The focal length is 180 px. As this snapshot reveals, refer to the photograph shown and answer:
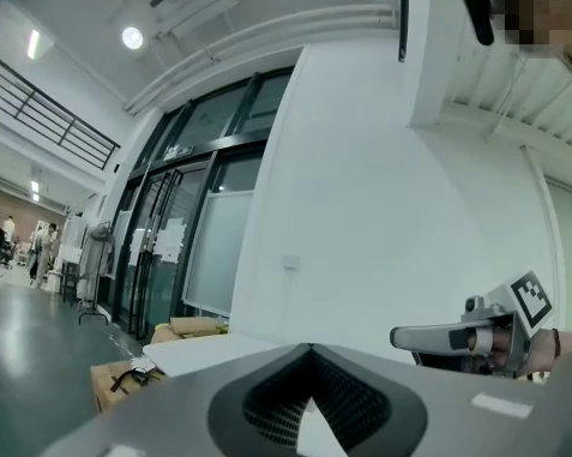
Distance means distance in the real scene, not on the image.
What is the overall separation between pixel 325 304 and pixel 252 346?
468 millimetres

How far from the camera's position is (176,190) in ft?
7.898

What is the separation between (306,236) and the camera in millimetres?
1127

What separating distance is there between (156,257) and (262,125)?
7.311 feet

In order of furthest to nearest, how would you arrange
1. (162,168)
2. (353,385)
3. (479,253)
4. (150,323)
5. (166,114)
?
(166,114) → (162,168) → (150,323) → (479,253) → (353,385)

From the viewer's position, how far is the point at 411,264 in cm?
83.7

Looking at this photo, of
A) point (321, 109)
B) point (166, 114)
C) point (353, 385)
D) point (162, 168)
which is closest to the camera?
point (353, 385)

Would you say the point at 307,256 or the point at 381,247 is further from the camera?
the point at 307,256

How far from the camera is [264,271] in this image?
1148mm

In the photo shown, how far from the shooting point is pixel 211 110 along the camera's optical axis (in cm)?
317.0

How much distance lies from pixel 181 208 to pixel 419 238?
250.4 centimetres

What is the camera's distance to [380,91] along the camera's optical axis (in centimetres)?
137.7

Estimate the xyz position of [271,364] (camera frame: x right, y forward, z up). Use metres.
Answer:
(-0.009, 0.076, -0.067)

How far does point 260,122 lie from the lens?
2.454 meters

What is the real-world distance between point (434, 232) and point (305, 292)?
0.849 m

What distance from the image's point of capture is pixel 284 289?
1.059 meters

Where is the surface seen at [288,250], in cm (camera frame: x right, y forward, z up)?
(1.4, 114.1, -13.6)

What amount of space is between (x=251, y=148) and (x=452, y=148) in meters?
1.986

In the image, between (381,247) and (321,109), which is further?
(321,109)

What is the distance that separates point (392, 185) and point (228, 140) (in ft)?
6.489

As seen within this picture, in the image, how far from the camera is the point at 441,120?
1028 mm

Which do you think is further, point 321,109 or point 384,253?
point 321,109

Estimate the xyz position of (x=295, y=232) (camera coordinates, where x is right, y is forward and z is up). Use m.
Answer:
(0.061, 1.166, -0.022)
